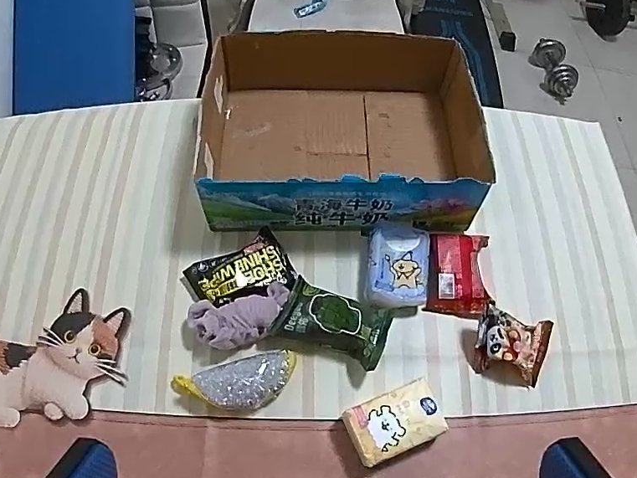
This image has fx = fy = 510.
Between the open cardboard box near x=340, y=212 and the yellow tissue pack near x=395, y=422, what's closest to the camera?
The yellow tissue pack.
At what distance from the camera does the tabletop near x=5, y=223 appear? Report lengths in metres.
0.608 metres.
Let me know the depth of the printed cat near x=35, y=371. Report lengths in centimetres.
53.3 centimetres.
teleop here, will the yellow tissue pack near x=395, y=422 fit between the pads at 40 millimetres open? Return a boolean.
False
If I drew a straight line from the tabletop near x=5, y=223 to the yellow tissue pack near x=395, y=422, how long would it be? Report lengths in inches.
22.5 inches.
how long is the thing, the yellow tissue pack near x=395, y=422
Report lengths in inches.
3.7 inches.
